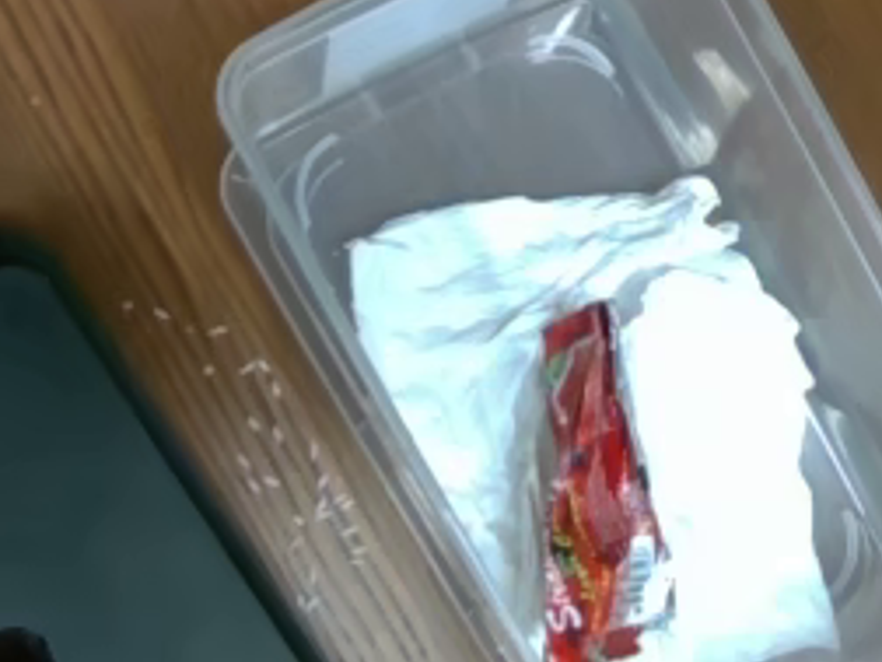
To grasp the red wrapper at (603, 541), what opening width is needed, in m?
About 0.037 m across.
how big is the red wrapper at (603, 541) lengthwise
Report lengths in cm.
Roughly 12.9 cm.
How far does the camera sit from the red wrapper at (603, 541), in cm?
Depth: 41.3 cm.
